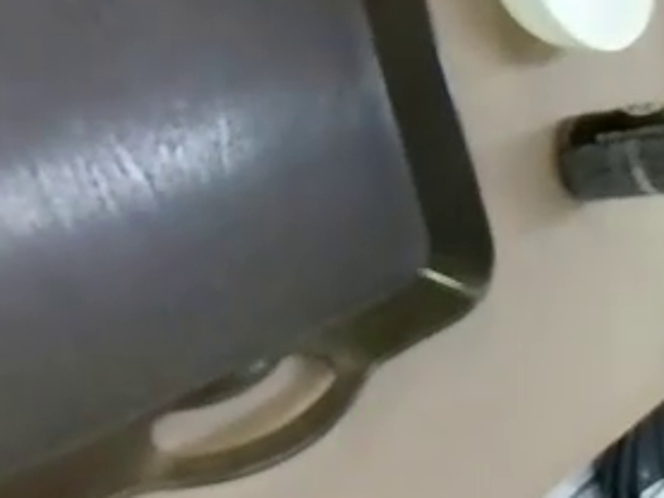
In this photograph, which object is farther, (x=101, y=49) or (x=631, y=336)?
(x=631, y=336)

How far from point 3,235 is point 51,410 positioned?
0.232ft

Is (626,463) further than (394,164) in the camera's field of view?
Yes

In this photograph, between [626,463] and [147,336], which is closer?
[147,336]

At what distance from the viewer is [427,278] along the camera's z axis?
0.44 m

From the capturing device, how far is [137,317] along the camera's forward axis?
352mm

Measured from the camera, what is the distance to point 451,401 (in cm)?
46.2

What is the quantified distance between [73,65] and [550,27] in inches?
10.20

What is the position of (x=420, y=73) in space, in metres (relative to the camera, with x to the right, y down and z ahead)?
(0.042, -0.084, 0.410)

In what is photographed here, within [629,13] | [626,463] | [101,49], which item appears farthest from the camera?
[626,463]

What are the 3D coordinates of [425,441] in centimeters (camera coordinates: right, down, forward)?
(4.9, 10.3, 45.3)

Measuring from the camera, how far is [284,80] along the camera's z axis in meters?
0.40

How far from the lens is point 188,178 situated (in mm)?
367

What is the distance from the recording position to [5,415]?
1.038ft

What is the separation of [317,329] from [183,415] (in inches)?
3.07

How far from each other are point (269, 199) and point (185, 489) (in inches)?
5.27

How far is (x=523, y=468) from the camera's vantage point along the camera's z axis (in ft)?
1.60

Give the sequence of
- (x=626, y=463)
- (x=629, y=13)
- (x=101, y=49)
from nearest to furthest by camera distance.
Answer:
(x=101, y=49) → (x=629, y=13) → (x=626, y=463)

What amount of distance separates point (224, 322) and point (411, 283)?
0.356ft

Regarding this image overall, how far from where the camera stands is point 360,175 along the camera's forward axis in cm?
43.2

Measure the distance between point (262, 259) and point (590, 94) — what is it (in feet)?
0.87

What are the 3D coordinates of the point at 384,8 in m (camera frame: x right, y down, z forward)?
(0.025, -0.116, 0.408)

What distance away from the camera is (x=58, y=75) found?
0.33 metres
